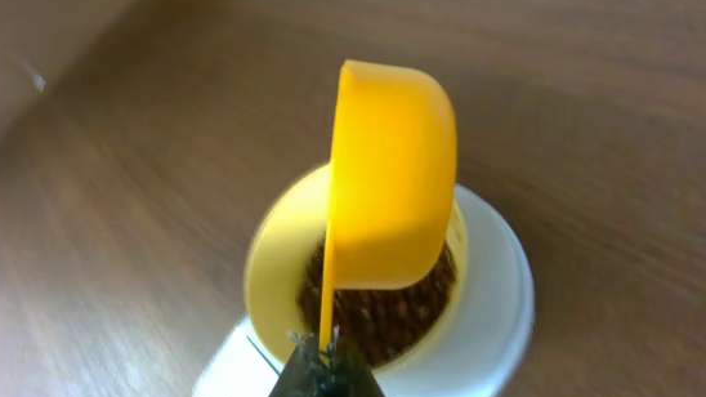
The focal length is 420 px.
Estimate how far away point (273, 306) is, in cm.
23.2
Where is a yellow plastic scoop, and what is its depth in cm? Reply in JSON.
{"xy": [394, 125], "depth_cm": 11.4}
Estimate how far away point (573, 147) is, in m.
0.28
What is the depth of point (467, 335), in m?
0.21
